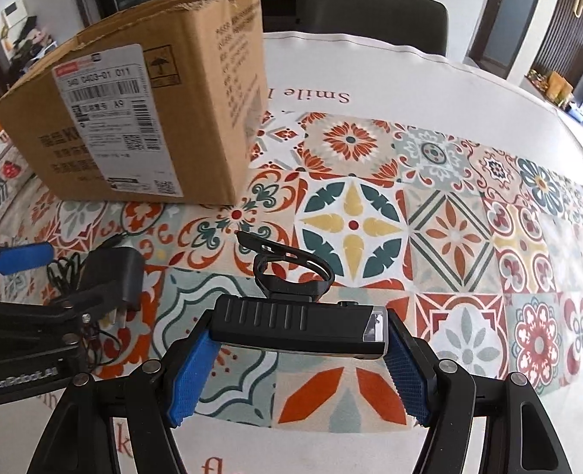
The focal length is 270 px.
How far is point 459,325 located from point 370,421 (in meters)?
0.096

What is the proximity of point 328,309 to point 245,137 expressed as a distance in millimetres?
155

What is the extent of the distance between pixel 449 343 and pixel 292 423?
0.122 m

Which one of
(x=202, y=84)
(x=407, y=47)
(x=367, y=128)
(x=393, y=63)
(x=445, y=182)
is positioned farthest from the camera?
(x=407, y=47)

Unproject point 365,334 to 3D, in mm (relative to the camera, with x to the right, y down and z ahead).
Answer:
(28, 37, 94)

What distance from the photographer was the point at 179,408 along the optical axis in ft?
0.211

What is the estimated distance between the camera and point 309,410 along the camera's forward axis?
14.2 centimetres

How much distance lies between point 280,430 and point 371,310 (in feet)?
0.349

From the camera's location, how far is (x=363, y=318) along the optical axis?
9.8cm

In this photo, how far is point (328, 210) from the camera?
0.694 feet

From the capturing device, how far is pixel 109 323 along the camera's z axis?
16.6cm

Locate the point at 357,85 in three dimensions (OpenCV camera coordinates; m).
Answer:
(0.087, -0.205, 0.309)

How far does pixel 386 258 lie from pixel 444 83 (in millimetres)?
360

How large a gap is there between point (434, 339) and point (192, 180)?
0.683 ft

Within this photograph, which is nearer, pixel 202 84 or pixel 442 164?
pixel 202 84

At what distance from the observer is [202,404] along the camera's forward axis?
0.143 metres

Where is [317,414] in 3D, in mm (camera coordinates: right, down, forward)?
(16, 111, 140)

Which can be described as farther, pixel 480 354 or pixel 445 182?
pixel 445 182

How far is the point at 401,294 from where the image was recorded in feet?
0.579

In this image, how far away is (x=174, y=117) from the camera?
13.1 cm

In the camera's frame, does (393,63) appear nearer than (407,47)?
Yes

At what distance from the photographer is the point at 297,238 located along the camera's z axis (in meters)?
0.200

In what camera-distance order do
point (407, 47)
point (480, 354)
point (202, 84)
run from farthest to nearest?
point (407, 47) → point (480, 354) → point (202, 84)
